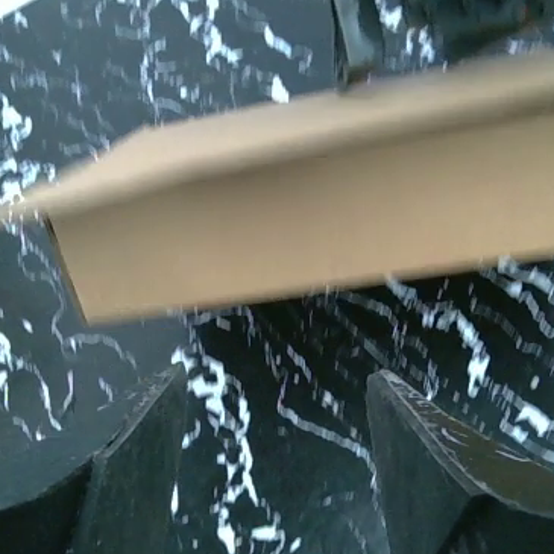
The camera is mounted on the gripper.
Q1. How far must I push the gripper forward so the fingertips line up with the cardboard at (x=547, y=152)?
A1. Roughly 107 mm.

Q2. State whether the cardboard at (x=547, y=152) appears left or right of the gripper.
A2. Right.

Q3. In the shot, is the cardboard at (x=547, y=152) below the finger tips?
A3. No.

